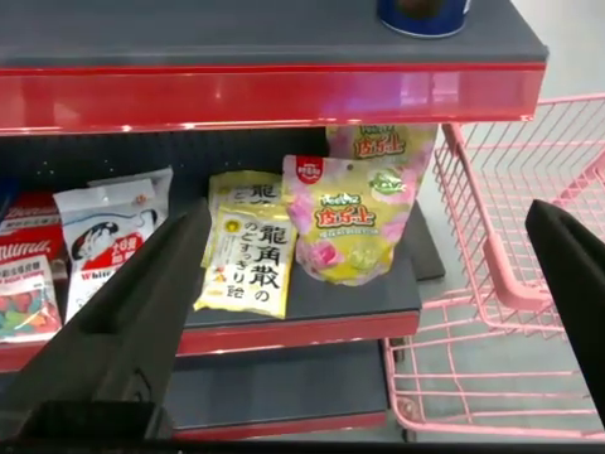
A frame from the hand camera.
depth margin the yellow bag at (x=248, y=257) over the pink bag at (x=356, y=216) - 8.9 cm
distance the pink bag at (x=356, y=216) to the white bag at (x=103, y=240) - 37.3 cm
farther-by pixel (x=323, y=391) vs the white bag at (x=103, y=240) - 26.7 cm
